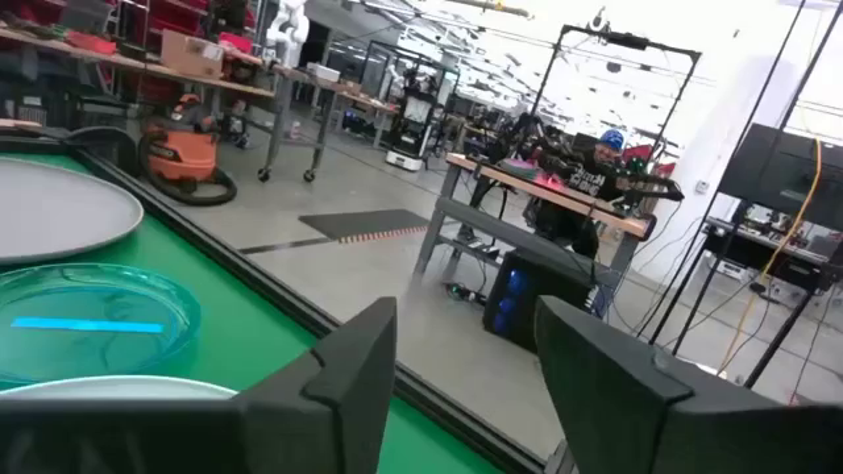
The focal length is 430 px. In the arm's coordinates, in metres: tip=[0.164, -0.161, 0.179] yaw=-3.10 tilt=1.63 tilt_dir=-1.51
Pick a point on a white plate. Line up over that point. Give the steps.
White plate: at (115, 387)
Where the gripper would land: below the image
Error right in the image ≈ -0.160 m
Error up in the image ≈ 0.128 m
Image right, in the arm's axes = (cos(yaw), sin(yaw)) = (cos(-3.10), sin(-3.10)) = (-0.999, -0.042)
Image up, in the arm's axes = (-sin(yaw), cos(yaw)) = (0.042, -0.999)
Move = error right × image right + error up × image up = -0.160 × (-0.999, -0.042) + 0.128 × (0.042, -0.999) = (0.165, -0.121) m
New position = tip + move = (0.164, -0.161) + (0.165, -0.121) = (0.329, -0.282) m
Distance to move = √(0.165² + (-0.121)²) = 0.205 m
Lined up before the move (within 0.02 m)? 0.205 ≥ 0.02, so no
